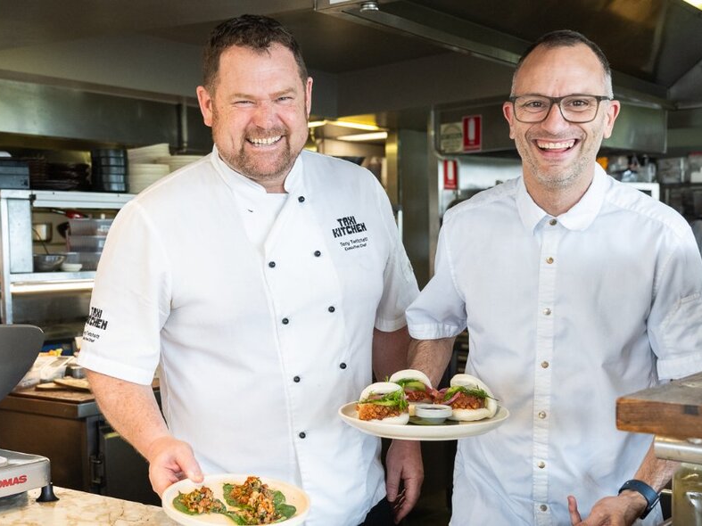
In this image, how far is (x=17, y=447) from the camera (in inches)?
137

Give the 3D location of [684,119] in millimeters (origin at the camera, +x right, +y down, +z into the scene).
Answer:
(2221, -959, 5681)

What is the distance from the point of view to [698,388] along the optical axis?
990 mm

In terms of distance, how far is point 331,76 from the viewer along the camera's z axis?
6416 mm

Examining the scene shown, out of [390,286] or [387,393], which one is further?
[390,286]

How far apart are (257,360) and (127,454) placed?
147 centimetres

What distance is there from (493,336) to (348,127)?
516 cm

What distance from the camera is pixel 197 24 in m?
4.75

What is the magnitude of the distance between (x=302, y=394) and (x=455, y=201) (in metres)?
4.12

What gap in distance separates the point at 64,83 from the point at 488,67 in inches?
99.7

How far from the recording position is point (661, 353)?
5.71 ft

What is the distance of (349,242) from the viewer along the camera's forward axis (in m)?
2.15

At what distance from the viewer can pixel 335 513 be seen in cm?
202

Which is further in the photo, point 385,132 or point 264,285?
point 385,132

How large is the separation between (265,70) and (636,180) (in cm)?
477

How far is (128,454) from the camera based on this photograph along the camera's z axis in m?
3.22

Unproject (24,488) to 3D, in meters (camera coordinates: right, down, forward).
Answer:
(-0.70, 0.49, 1.85)

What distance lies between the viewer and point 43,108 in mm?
5014

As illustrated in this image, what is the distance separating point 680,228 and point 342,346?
0.81 meters

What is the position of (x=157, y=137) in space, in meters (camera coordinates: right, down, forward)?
(-1.30, -0.84, 5.76)

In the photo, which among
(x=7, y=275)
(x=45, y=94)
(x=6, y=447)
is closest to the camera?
(x=6, y=447)

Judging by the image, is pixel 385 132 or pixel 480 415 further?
pixel 385 132

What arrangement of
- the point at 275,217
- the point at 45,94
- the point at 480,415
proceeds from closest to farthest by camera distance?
1. the point at 480,415
2. the point at 275,217
3. the point at 45,94
